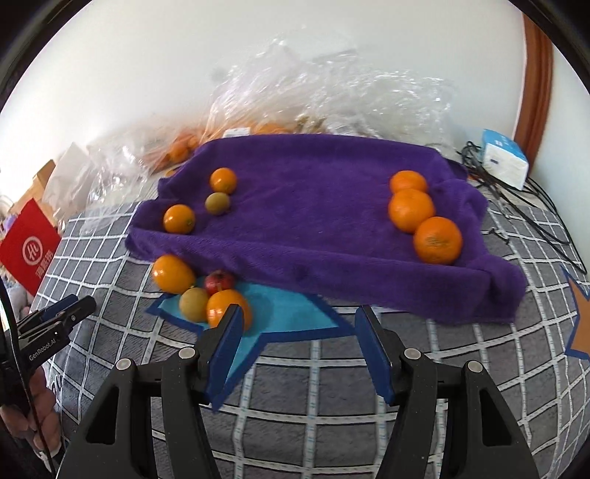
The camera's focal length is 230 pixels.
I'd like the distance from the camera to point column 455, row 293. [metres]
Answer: Around 0.127 metres
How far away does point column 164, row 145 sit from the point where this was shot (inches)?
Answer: Around 11.9 inches
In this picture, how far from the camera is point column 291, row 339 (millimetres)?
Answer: Around 147 millimetres
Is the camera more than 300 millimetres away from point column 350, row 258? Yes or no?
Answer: No
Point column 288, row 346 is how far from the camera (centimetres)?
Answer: Around 14.4 centimetres
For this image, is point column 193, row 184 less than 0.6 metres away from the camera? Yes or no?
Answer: Yes
